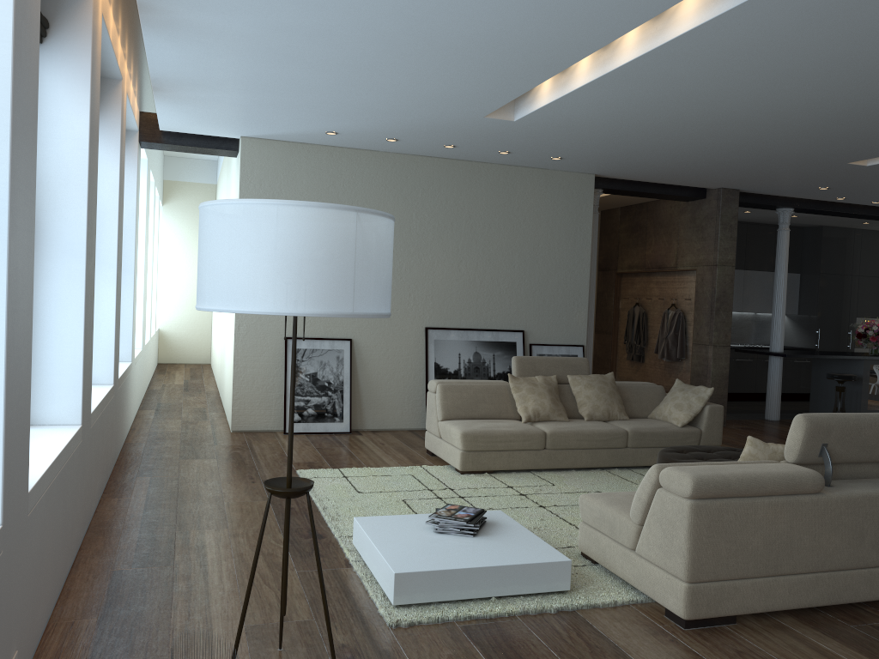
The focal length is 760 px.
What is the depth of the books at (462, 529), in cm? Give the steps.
Edges: (433, 528), (486, 523)
Actual span ≈ 28.9 cm
Span in the image = √((486 - 433)² + (528 - 523)²) = 53 px
Depth = focal length × actual span / span in the image = 760 × 28.9 / 53 = 414.4 cm
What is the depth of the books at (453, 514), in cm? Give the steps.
Edges: (430, 515), (482, 518)
Actual span ≈ 28.9 cm
Span in the image = √((482 - 430)² + (518 - 515)²) = 52 px
Depth = focal length × actual span / span in the image = 760 × 28.9 / 52 = 422.4 cm
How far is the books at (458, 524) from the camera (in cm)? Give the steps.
Edges: (436, 526), (485, 521)
Actual span ≈ 27.1 cm
Span in the image = √((485 - 436)² + (526 - 521)²) = 49 px
Depth = focal length × actual span / span in the image = 760 × 27.1 / 49 = 420.3 cm
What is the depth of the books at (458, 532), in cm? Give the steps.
Edges: (434, 530), (476, 533)
Actual span ≈ 23.7 cm
Span in the image = √((476 - 434)² + (533 - 530)²) = 42 px
Depth = focal length × actual span / span in the image = 760 × 23.7 / 42 = 428.9 cm
